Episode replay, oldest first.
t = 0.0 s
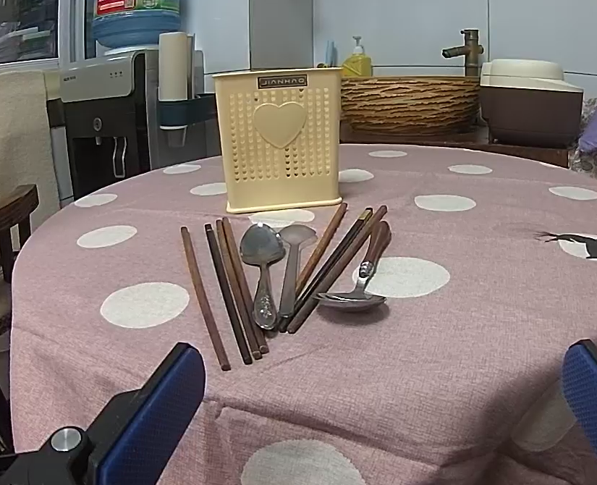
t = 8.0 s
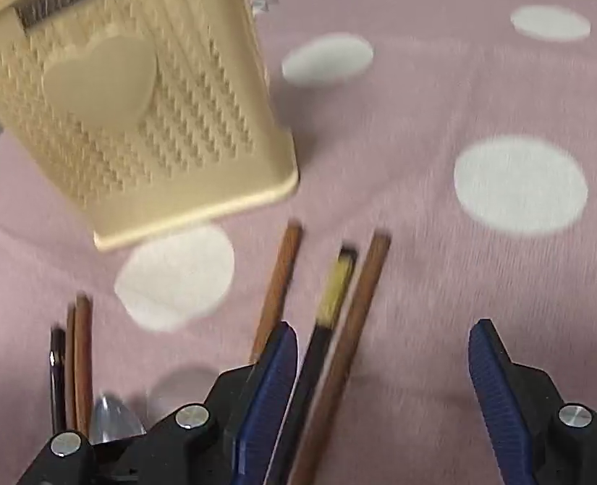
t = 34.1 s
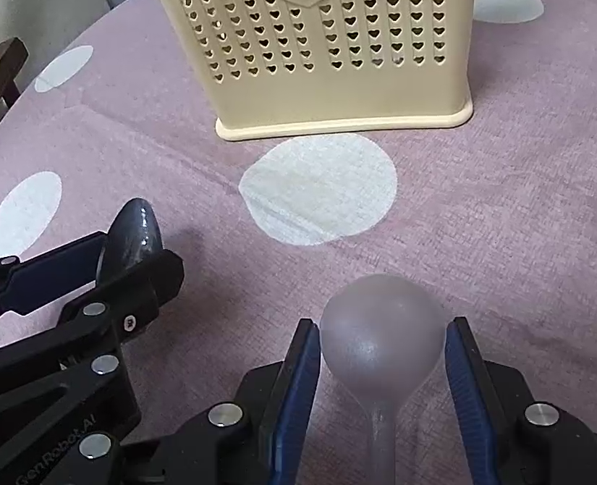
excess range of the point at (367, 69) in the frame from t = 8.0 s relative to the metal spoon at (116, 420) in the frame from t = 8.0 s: 0.136 meters
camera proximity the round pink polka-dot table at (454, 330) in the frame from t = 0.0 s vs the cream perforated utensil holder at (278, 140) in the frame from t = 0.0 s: the round pink polka-dot table
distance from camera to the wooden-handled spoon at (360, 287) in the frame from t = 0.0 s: 0.310 meters
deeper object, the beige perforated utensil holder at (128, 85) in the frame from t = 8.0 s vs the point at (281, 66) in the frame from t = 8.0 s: the point at (281, 66) in the frame from t = 8.0 s
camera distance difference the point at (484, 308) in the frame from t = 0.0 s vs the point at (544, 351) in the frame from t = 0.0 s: 0.051 meters
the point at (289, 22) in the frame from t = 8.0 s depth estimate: 0.387 meters
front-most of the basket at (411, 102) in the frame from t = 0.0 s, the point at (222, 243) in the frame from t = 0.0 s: the point at (222, 243) in the frame from t = 0.0 s
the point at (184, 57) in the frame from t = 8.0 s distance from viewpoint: 0.173 meters
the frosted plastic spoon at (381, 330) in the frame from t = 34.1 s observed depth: 0.125 meters
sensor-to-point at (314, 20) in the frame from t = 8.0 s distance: 0.376 meters
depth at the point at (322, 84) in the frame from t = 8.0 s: 0.303 meters
